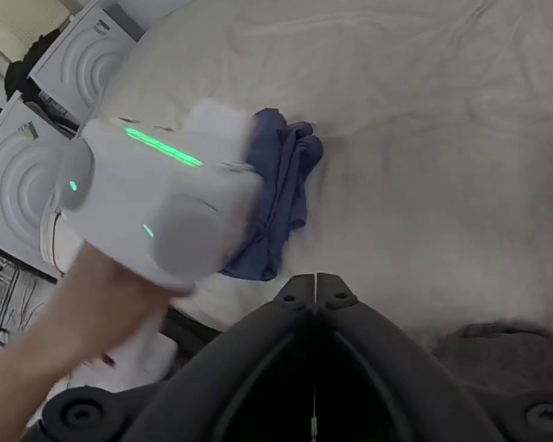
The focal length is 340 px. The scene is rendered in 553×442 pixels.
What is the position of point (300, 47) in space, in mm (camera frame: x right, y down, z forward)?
(34, -265, 470)

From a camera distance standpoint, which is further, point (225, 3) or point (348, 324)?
point (225, 3)

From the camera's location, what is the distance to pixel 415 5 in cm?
35.4

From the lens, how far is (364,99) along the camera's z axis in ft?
1.149

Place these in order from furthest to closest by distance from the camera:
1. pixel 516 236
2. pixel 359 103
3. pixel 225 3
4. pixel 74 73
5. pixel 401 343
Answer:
1. pixel 74 73
2. pixel 225 3
3. pixel 359 103
4. pixel 516 236
5. pixel 401 343

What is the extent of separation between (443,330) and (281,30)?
0.535 metres

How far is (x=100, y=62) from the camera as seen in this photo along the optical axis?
4.498 ft

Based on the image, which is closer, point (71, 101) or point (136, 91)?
point (136, 91)

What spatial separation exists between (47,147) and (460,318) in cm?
151.5

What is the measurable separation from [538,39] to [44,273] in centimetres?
164.3

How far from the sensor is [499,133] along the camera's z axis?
24.0 cm

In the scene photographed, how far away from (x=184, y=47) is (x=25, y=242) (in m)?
0.994

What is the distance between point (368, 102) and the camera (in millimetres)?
345

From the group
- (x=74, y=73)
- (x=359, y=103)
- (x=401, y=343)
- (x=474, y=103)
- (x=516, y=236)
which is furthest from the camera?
(x=74, y=73)

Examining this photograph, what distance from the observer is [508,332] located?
0.679 feet

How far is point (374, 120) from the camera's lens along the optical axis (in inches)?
13.04

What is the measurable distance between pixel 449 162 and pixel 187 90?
581mm

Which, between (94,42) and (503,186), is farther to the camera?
(94,42)

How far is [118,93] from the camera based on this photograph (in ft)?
3.515

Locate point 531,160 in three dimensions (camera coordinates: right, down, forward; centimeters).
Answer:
(20.3, -3.7, 21.6)

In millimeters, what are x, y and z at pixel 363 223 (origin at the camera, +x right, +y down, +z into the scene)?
(79, 3, 302)

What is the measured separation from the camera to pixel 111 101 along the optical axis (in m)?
1.073

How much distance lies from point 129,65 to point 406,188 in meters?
1.306
